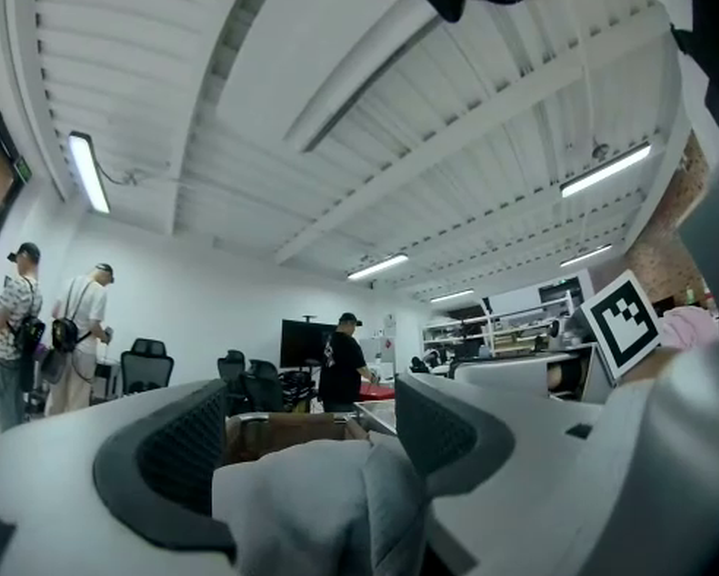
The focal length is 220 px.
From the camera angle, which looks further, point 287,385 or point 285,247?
point 285,247

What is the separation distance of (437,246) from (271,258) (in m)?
3.026

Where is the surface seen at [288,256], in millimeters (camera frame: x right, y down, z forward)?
(-1205, -536, 3604)

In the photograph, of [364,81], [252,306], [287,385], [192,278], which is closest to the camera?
[364,81]

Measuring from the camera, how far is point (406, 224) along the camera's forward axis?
3.259 metres

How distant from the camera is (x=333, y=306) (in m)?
4.859

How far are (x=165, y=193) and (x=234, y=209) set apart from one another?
0.901 meters

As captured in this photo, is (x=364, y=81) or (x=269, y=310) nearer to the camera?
(x=364, y=81)

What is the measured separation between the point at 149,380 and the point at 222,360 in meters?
1.002

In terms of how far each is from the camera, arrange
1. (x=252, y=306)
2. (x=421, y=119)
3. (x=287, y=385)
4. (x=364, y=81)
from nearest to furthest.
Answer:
(x=364, y=81), (x=421, y=119), (x=287, y=385), (x=252, y=306)

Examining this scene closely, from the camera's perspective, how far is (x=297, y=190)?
231.6cm

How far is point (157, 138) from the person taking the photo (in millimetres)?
1194

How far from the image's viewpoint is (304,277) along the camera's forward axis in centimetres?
442.4

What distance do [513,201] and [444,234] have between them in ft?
3.859

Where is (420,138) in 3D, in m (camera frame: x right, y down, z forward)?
(0.598, -1.338, 1.763)

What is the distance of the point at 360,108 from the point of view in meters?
1.430

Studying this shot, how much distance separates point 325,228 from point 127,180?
2381 mm

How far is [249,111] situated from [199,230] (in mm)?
2564

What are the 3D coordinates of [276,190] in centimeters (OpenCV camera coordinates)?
(-93.0, -112.9, 227.3)

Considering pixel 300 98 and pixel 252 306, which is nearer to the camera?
pixel 300 98

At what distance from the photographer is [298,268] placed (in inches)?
171.58

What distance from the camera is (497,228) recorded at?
354.3cm

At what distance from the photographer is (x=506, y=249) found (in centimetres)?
435.3
